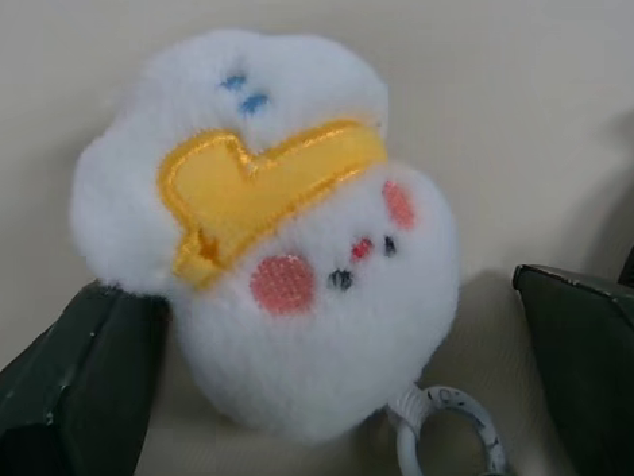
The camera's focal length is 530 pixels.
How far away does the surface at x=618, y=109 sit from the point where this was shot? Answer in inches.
~5.1 inches.
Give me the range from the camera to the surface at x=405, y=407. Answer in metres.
~0.088 metres.
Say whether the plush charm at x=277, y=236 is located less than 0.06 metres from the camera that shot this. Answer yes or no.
No.
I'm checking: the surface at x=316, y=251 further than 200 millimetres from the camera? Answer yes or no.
No.
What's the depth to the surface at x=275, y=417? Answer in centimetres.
~7.7 centimetres.
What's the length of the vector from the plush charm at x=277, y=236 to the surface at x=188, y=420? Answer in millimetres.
~38 millimetres.
